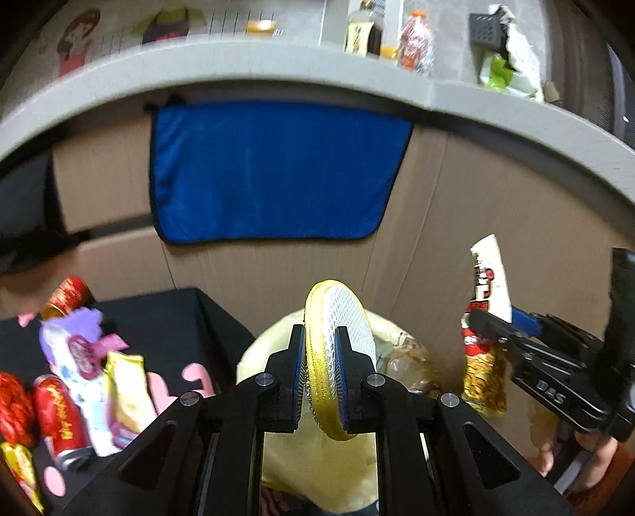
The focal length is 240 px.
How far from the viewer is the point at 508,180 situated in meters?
0.23

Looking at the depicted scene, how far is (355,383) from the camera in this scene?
80 mm

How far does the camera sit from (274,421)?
0.208 ft

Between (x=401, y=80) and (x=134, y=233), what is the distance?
1.429ft

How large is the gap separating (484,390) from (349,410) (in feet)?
0.54

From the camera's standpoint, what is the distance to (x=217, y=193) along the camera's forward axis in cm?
28.4

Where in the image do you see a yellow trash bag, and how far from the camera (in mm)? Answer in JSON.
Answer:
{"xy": [318, 457], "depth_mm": 166}

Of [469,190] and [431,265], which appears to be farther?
[431,265]

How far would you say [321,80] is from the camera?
0.23 m

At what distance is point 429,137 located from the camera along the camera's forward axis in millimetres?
337

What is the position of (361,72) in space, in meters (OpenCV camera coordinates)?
(0.055, -0.253, 0.236)

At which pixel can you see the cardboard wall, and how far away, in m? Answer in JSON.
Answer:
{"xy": [476, 199], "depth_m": 0.288}

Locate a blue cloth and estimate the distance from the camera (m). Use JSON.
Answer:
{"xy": [274, 171], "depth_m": 0.299}

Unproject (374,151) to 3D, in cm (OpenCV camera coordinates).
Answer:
(8.6, -17.9, 33.6)

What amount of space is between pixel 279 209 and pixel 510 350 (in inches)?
12.45

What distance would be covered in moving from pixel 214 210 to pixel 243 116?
0.420 ft

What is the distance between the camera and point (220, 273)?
0.36m

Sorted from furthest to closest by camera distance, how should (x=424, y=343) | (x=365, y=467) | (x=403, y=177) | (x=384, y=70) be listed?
(x=424, y=343)
(x=403, y=177)
(x=384, y=70)
(x=365, y=467)

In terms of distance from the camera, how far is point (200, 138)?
0.767 feet

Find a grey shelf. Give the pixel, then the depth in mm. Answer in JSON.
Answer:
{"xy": [318, 68], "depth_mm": 218}

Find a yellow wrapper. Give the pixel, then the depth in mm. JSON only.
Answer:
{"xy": [127, 393], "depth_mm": 175}

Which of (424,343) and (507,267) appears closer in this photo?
(507,267)
